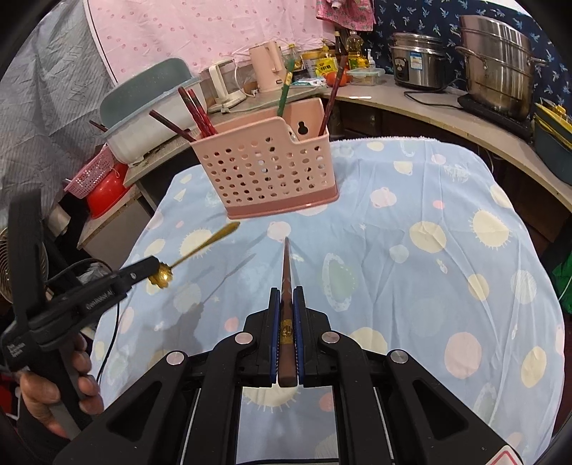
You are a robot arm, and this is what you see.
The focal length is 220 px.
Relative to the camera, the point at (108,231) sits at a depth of 62.0 cm.
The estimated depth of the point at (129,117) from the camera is 49.4 cm.
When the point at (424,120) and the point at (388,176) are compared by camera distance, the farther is the point at (424,120).
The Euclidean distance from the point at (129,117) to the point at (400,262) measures 80.7 cm.
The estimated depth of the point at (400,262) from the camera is 23.0 cm.
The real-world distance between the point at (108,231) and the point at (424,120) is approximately 108.3 cm.
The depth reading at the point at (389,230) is 26.3 cm.
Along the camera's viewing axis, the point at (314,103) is 26.5 cm out.
